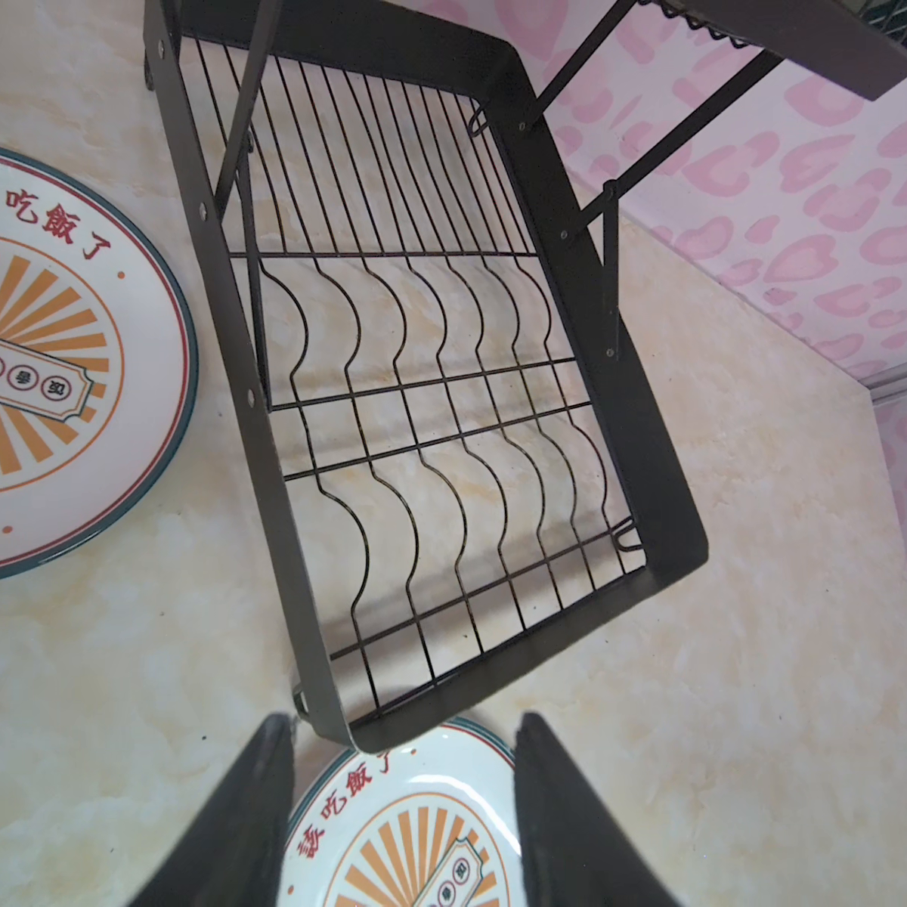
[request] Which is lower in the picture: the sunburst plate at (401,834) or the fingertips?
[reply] The sunburst plate at (401,834) is lower in the picture.
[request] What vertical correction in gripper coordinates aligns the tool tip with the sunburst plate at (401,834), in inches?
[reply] You'd move 8.1 inches down.
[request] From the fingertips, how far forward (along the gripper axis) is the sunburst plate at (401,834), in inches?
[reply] About 3.7 inches along the axis.
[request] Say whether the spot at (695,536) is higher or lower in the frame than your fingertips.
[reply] In the frame, the spot at (695,536) appears higher than the fingertips.
